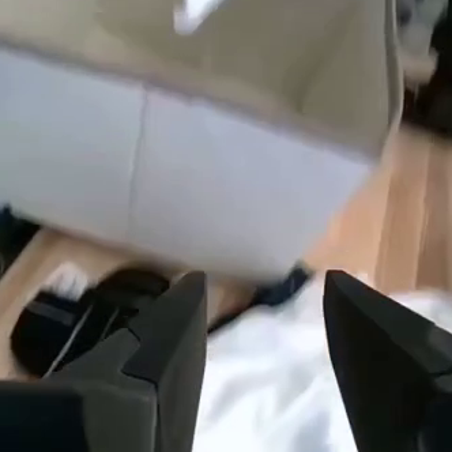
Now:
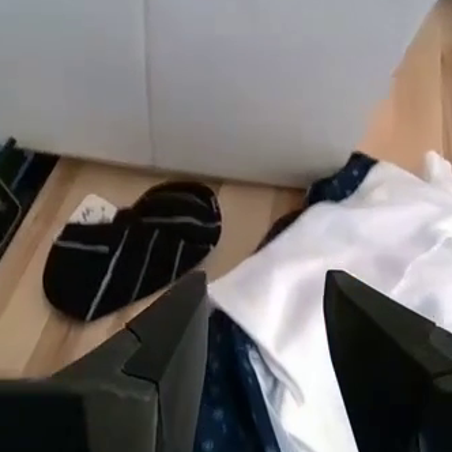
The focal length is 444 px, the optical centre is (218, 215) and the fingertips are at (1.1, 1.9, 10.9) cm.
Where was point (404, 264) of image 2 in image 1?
[312, 378]
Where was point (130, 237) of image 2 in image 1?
[93, 310]
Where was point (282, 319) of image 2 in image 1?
[213, 403]
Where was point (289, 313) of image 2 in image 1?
[218, 401]
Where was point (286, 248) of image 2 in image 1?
[222, 345]
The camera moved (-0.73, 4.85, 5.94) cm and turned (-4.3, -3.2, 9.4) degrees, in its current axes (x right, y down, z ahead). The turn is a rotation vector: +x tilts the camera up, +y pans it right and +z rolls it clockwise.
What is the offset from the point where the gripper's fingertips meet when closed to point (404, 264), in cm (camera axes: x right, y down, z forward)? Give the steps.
Same point in image 1: (312, 378)
Lens distortion: small
Corrected for the turn = (312, 378) rotated by (4.3, 3.2, -9.4) degrees = (358, 324)
Disparity in y = 324 - 264 = 60 px
Pixels from centre = 324 - 215 = 109 px
Depth = (focal length * move down - pixels from centre * move ahead) / disparity = (444 * 4.85 - 109 * 5.94) / 60 = (2153.4 - 647.46) / 60 = 1505.94 / 60 = 25.1 cm
Right of the camera = (x - centre x) * depth / focal length = (404 - 218) * 25.1 / 444 = 10.5 cm
Down from the camera = (y - centre y) * depth / focal length = (264 - 215) * 25.1 / 444 = 2.8 cm
From the fingertips = (right, down, depth) - fingertips = (10.5, 2.8, 25.1) - (1.1, 1.9, 10.9) = (9.4, 0.9, 14.2) cm
Between the fingers? no
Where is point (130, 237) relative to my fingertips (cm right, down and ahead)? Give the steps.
Same point in image 1: (93, 310)
Lens distortion: small
Corrected for the turn = (93, 310) rotated by (4.3, 3.2, -9.4) degrees = (135, 291)
Disparity in y = 291 - 237 = 54 px
Pixels from centre = 291 - 215 = 76 px
Depth = (focal length * move down - pixels from centre * move ahead) / disparity = (444 * 4.85 - 76 * 5.94) / 54 = (2153.4 - 451.44) / 54 = 1701.96 / 54 = 31.5 cm
Right of the camera = (x - centre x) * depth / focal length = (130 - 218) * 31.5 / 444 = -6.2 cm
Down from the camera = (y - centre y) * depth / focal length = (237 - 215) * 31.5 / 444 = 1.6 cm
From the fingertips = (right, down, depth) - fingertips = (-6.2, 1.6, 31.5) - (1.1, 1.9, 10.9) = (-7.3, -0.3, 20.6) cm
Between the fingers? no
